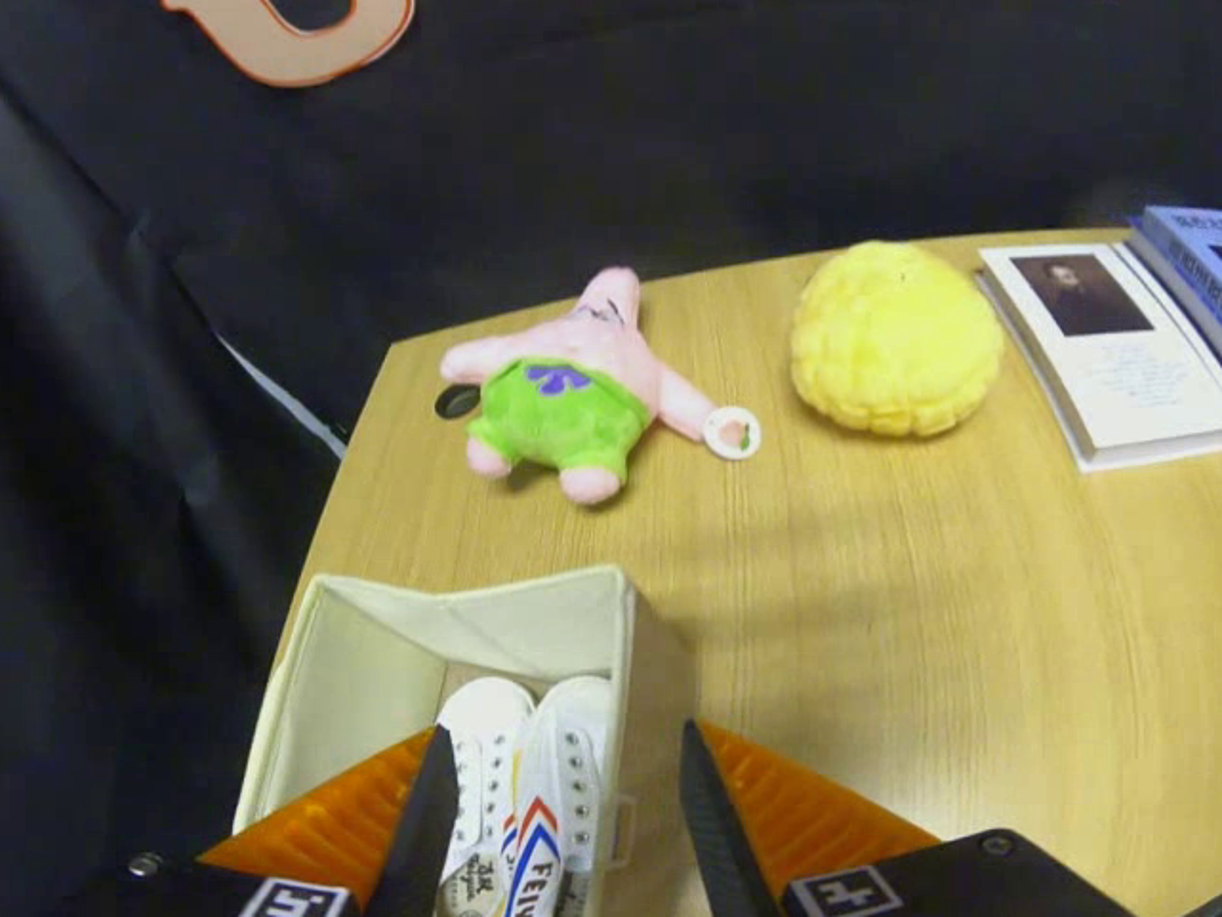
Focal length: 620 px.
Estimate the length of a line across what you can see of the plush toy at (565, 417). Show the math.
True span: about 20.1 cm
Edge pixels: (470, 466), (667, 366)
Span in the image = sqrt((667 - 470)^2 + (466 - 366)^2) = 221 px
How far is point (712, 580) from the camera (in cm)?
46.7
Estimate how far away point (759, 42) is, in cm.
44.8
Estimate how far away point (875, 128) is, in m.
0.49
